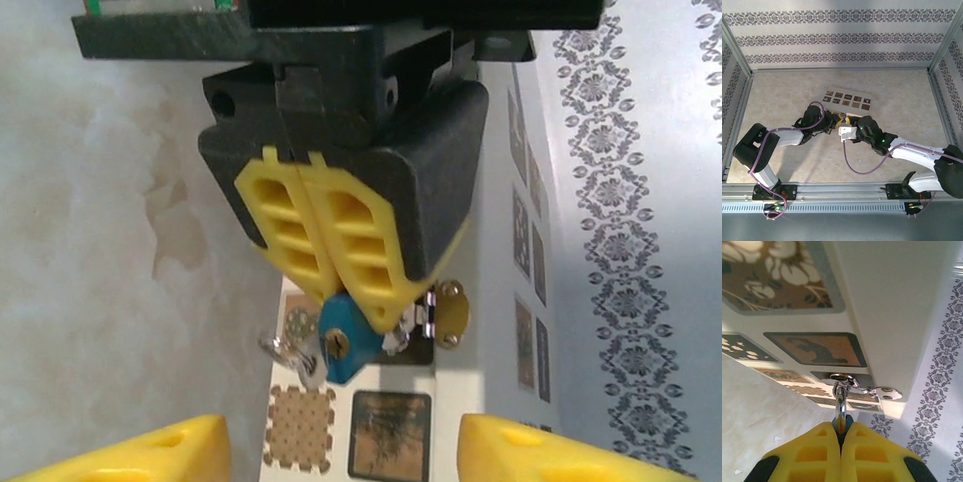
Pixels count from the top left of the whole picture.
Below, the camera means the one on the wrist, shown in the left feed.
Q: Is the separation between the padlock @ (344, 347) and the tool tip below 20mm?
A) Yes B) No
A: B)
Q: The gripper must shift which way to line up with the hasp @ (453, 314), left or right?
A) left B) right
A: B)
